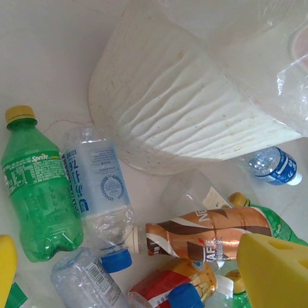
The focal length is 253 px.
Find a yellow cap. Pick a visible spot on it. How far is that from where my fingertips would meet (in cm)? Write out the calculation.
Where the fingertips would meet: at (126, 247), depth ≈ 9.4 cm
Yellow cap: at (20, 114), depth ≈ 26.8 cm
Forward = object depth - fingertip depth = 26.8 - 9.4 = 17.4 cm
Right of the fingertips ≈ -11.0 cm
Down from the fingertips ≈ -7.7 cm
Total distance = sqrt(forward^2 + right^2 + down^2) = sqrt(17.4^2 + (-11.0)^2 + (-7.7)^2) = 22.0 cm
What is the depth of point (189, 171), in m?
0.356
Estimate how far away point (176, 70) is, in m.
0.205
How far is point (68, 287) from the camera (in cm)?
23.4
